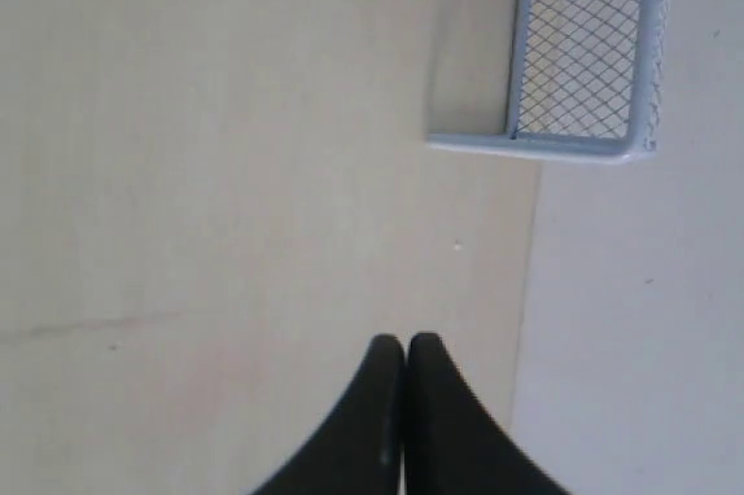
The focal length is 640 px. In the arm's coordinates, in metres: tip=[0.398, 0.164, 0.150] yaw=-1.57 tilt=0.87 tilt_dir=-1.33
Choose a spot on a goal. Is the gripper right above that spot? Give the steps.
Goal: pixel (545, 144)
Where the gripper would land: (47, 240)
Offset right in the picture ≈ 0.199 m
Offset up in the picture ≈ 0.031 m
Picture right, in the arm's axes = (cos(yaw), sin(yaw)) = (cos(-1.57), sin(-1.57)) = (0.001, -1.000)
Picture up, in the arm's axes = (-sin(yaw), cos(yaw)) = (1.000, 0.001)
Move = offset right · picture right + offset up · picture up = 0.199 · (0.001, -1.000) + 0.031 · (1.000, 0.001) = (0.031, -0.199) m
Target = tip + move = (0.398, 0.164) + (0.031, -0.199) = (0.429, -0.035) m
Distance to move = √(0.031² + (-0.199)²) = 0.201 m
Lined up (within 0.02 m)? 0.201 ≥ 0.02, so no
